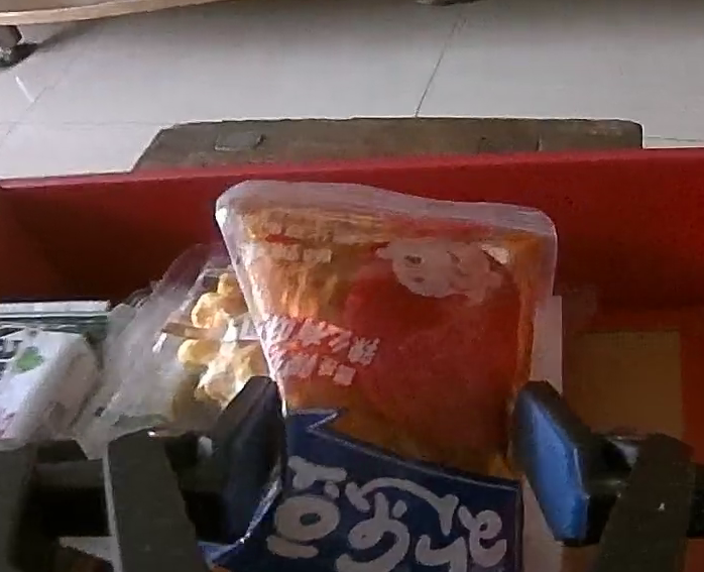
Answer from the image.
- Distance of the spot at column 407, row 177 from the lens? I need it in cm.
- That's 23.0 cm.
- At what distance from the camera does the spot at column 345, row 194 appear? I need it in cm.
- The spot at column 345, row 194 sits about 16.3 cm away.
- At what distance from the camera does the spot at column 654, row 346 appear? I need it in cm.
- Approximately 23.7 cm.
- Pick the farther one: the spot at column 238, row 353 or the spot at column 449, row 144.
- The spot at column 449, row 144 is more distant.
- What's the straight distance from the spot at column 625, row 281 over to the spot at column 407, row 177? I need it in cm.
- My estimate is 8.1 cm.
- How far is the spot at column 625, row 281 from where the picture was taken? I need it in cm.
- Maybe 24.0 cm.
